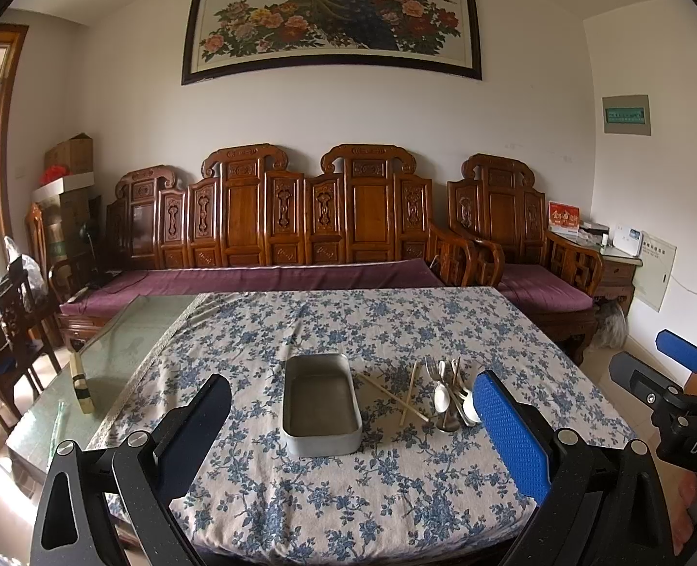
[request] Find the depth of the tabletop at (303, 509).
[reply] 31.9 cm
[request] Find the distance between pixel (319, 127) and the camera.
[reply] 150.4 cm
[request] Pixel (241, 147) and pixel (355, 441): which of them is farther from the lens?
[reply] pixel (241, 147)
[request] Estimate how far from the lens pixel (525, 499) is.
[reply] 29.4 cm
[request] I'm trying to figure out if pixel (421, 439) or pixel (357, 134) is closer to the camera. Which?
[reply] pixel (421, 439)
[request] What's the camera's distance to pixel (162, 78)?
[reply] 128.9 cm
[request] What is the direct line distance between the tabletop at (303, 509) and pixel (162, 78)?
[reply] 220.2 cm
